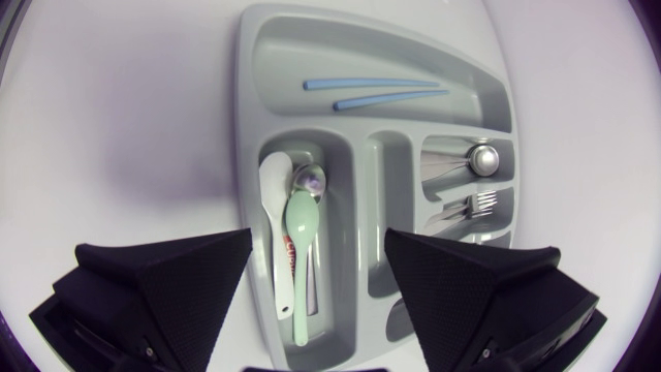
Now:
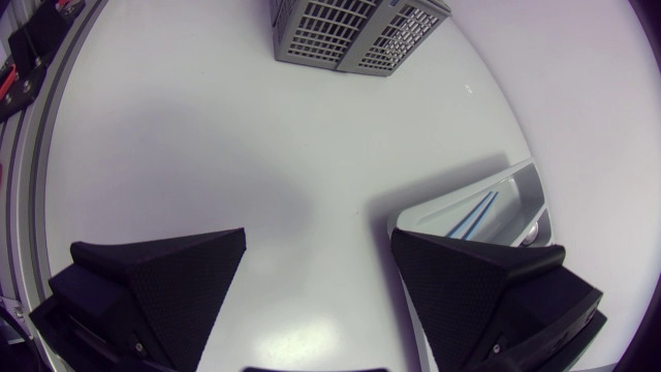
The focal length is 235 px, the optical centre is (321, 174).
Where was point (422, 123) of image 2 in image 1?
out of view
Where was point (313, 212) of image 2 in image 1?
[182, 8]
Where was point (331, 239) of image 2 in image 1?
[187, 30]
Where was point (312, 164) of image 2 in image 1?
out of view
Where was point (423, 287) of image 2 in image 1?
on the gripper
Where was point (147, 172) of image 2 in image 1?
out of view
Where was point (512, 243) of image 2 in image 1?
[441, 123]
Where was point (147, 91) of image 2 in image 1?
out of view
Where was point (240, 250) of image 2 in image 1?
on the gripper
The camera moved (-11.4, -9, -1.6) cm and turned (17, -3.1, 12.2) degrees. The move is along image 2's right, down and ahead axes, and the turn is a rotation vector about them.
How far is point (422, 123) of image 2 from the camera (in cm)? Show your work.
Match in image 1: out of view, so can't triangulate
Depth by eye ~ 26.3 cm
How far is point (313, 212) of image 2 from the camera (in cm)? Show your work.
Match in image 1: (182, 8)
Lens distortion: too large to triangulate
Depth by eye ~ 17.5 cm
